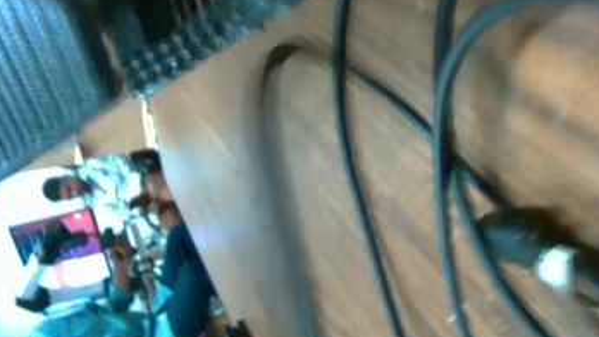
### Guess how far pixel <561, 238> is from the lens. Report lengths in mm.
Around 116 millimeters.

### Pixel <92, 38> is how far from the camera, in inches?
Somewhere near 2.8 inches.

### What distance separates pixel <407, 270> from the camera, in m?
It's about 0.191 meters away.

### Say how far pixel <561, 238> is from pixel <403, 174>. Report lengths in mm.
Best guess: 67 millimeters.

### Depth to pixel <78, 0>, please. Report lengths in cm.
7.3 centimeters.

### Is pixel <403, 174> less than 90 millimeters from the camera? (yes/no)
no

